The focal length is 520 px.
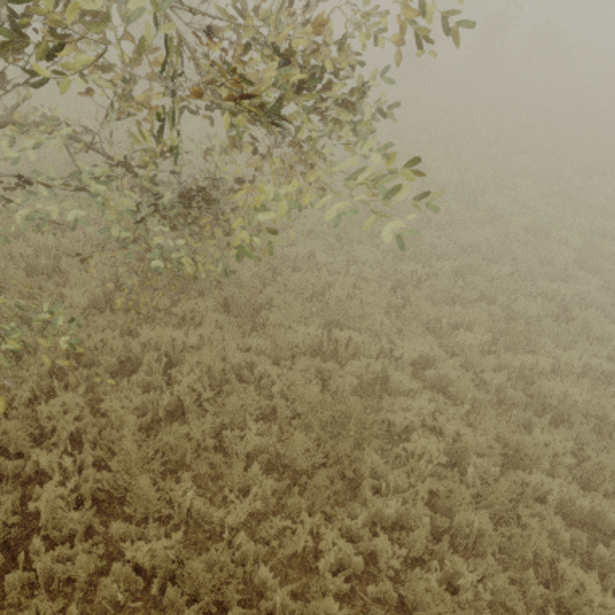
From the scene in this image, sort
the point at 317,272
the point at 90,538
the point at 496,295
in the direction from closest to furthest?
the point at 90,538, the point at 317,272, the point at 496,295

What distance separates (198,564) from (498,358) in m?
6.30

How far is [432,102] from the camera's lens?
2238cm

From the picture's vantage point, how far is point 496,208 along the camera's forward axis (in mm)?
13833

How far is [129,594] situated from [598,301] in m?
10.3

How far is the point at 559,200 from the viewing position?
50.2 feet

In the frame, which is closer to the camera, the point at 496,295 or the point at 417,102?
the point at 496,295

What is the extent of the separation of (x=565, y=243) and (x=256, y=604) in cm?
1156

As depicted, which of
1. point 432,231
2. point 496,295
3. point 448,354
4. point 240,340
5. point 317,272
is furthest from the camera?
point 432,231

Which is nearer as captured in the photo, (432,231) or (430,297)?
(430,297)

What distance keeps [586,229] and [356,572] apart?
10.9m

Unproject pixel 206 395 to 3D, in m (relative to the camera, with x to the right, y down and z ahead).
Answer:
(-1.39, 1.16, 6.94)

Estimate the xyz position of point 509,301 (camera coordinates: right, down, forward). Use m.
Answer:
(3.80, -0.18, 10.72)

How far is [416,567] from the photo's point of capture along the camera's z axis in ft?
20.6

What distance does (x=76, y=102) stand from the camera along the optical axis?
15.2 metres

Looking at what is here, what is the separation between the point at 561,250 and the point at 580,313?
271 centimetres

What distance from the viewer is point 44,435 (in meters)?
6.32

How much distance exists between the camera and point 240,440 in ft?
23.0

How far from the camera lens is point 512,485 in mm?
7233

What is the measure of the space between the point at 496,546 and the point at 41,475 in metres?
5.40

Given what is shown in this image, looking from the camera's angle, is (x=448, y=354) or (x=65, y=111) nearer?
(x=448, y=354)

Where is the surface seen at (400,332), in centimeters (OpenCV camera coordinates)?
(158, 39, 964)
